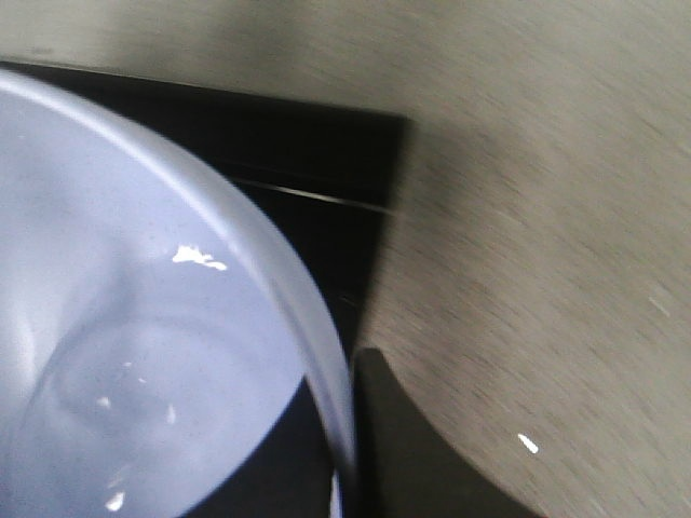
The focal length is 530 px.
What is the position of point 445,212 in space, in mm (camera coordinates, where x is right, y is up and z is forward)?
(61, 23, 334)

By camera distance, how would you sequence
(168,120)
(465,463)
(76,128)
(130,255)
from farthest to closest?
(168,120)
(130,255)
(76,128)
(465,463)

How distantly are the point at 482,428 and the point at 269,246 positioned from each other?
0.741 ft

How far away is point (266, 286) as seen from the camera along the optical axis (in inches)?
4.07

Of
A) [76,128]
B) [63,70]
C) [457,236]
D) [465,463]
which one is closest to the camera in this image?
[465,463]

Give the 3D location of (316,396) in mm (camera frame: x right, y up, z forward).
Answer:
(-6, -26, 92)

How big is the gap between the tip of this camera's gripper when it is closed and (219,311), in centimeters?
4.2

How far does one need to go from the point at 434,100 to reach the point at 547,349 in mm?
174

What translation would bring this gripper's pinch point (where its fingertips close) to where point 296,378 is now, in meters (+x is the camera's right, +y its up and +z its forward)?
(-0.014, 0.000, 0.013)

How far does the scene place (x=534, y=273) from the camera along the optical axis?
0.309 meters

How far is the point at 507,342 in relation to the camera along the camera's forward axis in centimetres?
30.3

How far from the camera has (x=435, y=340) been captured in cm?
31.6

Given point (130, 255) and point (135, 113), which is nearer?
point (130, 255)

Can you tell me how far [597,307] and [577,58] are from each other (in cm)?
15.6

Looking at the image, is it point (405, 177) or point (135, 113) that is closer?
point (405, 177)

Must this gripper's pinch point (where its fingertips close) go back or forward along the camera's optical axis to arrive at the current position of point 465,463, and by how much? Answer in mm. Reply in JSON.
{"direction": "back", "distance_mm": 46}

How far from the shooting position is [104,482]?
148 millimetres

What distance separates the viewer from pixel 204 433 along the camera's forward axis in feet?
0.468

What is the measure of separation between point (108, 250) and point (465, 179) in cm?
24.4

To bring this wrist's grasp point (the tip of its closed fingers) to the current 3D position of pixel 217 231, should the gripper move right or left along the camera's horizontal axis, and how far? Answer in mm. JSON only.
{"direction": "left", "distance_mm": 28}

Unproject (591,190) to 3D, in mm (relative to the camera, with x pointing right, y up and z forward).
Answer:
(142, 34, 313)

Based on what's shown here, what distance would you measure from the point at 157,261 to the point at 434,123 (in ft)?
0.831

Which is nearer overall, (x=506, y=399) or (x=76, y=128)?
(x=76, y=128)

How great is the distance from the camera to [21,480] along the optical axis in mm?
150

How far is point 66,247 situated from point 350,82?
0.897 ft

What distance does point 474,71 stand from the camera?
0.350m

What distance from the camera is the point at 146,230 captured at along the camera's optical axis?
13.2 cm
